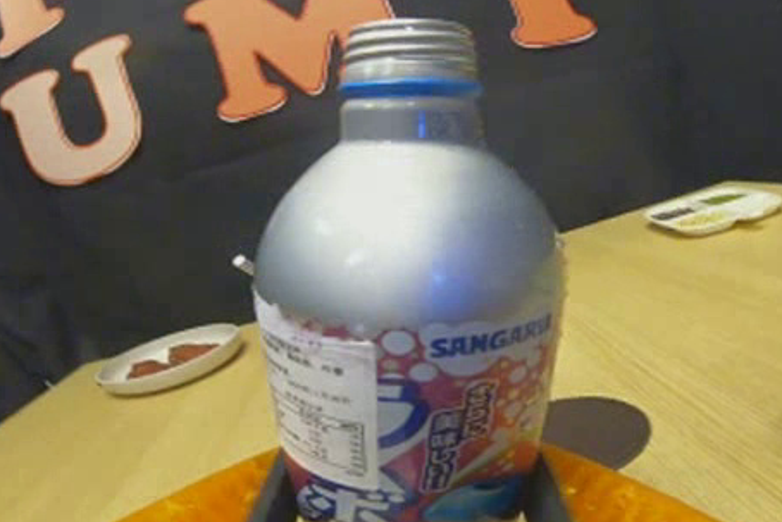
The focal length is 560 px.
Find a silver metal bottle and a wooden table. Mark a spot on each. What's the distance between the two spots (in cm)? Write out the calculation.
Silver metal bottle: pixel (407, 304), depth ≈ 9.1 cm
Wooden table: pixel (758, 304), depth ≈ 32.5 cm
Offset across the image ≈ 24.9 cm
Depth offset = 32.5 − 9.1 = 23.4 cm
Straight-line distance = √(offset across the image² + depth offset²) = √(24.9² + 23.4²) = 34.2 cm
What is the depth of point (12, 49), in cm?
79.2
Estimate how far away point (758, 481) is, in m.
0.174
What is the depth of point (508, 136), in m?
0.830
